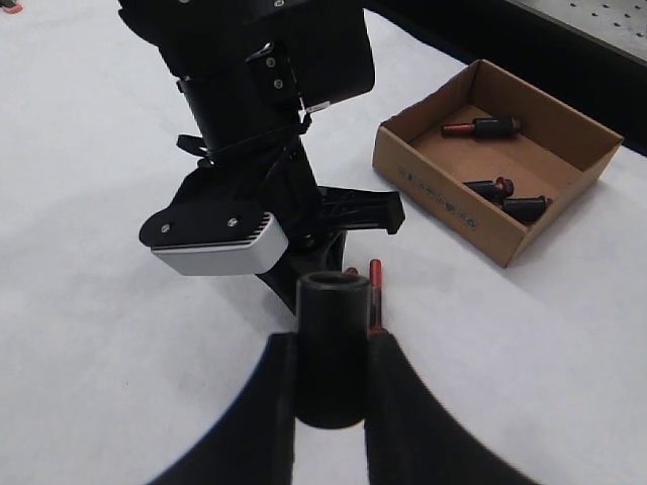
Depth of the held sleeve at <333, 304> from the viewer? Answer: 0.108 m.
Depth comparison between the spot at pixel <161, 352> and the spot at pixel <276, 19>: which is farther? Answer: The spot at pixel <161, 352>.
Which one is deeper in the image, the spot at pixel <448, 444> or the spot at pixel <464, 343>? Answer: The spot at pixel <464, 343>.
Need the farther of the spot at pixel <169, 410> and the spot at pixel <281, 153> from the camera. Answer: The spot at pixel <169, 410>.
